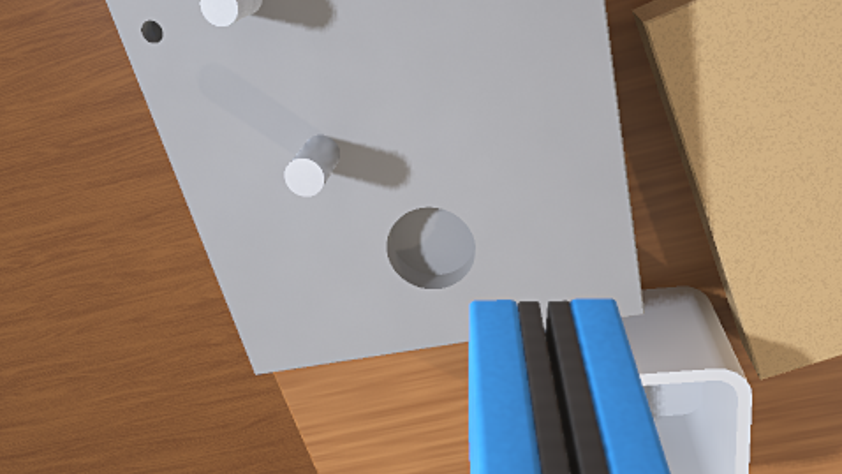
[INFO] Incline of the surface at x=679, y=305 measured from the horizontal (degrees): 90
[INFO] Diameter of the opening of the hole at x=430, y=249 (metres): 0.03
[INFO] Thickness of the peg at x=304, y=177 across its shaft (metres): 0.01
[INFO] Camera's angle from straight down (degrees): 24
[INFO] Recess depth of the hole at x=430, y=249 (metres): 0.01
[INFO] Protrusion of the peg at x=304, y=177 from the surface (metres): 0.02
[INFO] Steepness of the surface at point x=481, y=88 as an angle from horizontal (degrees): 0
